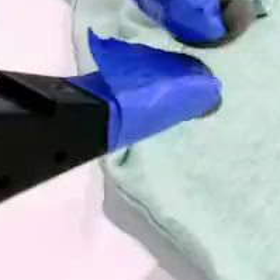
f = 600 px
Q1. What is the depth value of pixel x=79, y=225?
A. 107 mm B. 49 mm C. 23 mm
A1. A

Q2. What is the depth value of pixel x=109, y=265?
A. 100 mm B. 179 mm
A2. A

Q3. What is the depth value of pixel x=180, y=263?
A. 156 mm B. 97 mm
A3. B

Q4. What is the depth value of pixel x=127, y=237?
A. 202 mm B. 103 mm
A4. B

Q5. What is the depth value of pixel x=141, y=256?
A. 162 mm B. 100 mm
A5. B

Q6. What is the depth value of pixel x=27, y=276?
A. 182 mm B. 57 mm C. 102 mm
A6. C

